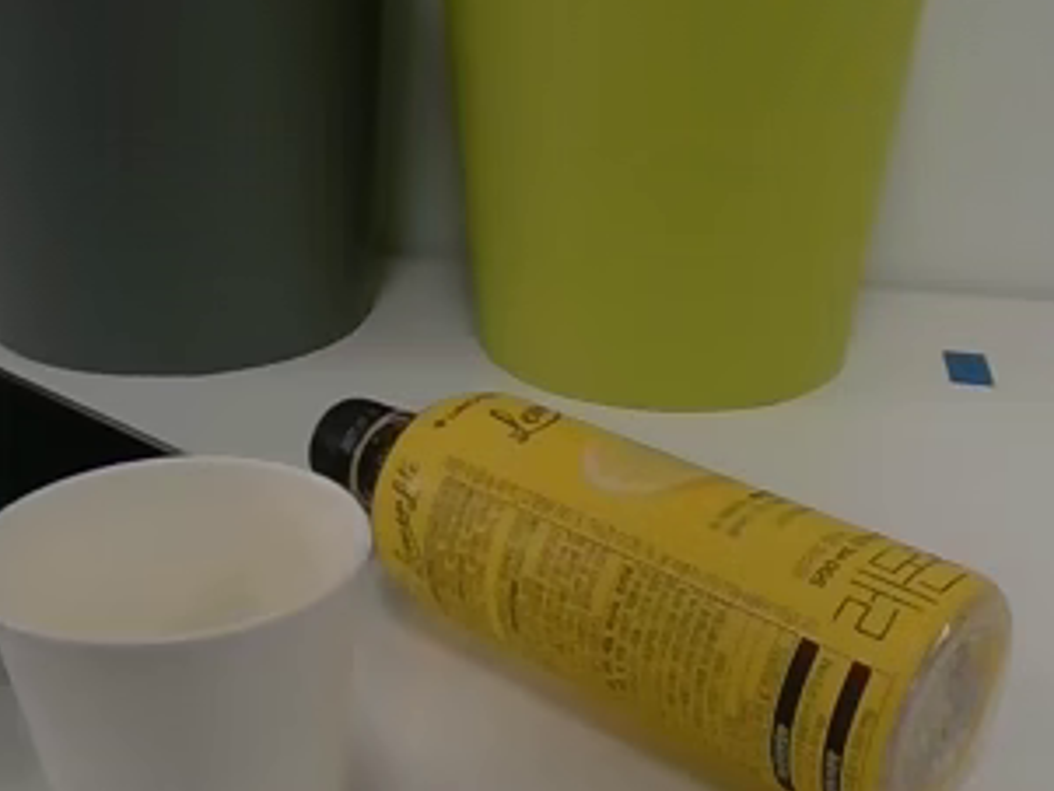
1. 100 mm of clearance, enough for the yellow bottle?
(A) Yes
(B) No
A
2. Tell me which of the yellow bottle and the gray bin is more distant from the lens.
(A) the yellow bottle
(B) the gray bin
B
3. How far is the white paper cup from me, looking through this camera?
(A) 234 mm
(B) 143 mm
A
